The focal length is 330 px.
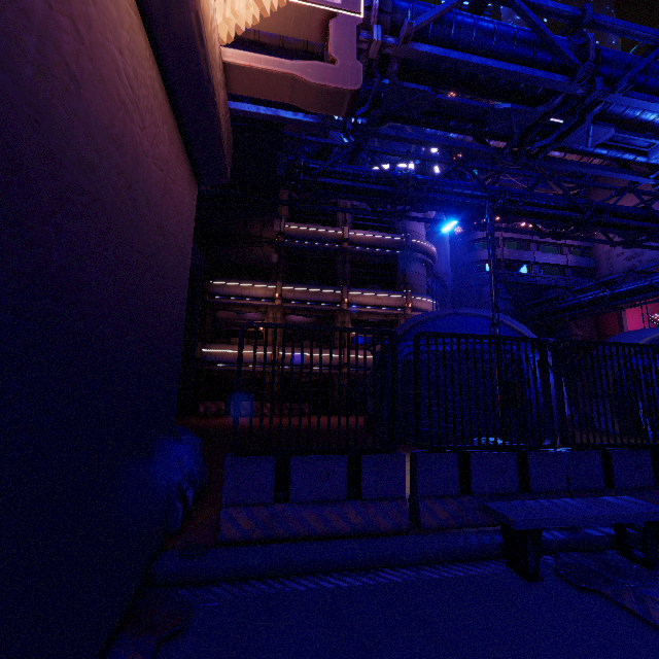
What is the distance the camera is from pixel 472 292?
35.0 metres

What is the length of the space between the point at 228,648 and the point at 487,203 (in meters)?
7.78

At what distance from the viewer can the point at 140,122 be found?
103 inches

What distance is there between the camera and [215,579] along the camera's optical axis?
347 cm

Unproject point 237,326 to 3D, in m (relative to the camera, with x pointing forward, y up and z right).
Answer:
(23.73, 0.19, -6.64)

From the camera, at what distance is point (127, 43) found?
2.33m

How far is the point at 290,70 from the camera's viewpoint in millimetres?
4328

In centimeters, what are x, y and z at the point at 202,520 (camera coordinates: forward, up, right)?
(474, -275, -183)

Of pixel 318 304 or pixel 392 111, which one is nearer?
pixel 392 111

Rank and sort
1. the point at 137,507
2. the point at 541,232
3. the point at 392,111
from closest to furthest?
the point at 137,507
the point at 392,111
the point at 541,232

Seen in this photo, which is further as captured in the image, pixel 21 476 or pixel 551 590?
pixel 551 590

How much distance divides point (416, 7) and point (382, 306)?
19.2 meters

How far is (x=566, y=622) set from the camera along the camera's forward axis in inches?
117

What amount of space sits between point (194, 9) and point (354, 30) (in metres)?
2.88

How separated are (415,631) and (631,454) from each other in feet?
16.6

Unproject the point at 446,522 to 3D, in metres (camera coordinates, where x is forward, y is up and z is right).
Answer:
(4.62, -2.71, 1.64)

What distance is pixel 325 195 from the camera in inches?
608

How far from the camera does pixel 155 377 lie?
3.32 m

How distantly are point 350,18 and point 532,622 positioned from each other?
7384mm

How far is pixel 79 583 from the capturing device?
2.09 m

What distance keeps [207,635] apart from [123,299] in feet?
9.23

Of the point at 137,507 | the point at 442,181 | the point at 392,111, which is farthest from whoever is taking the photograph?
the point at 442,181
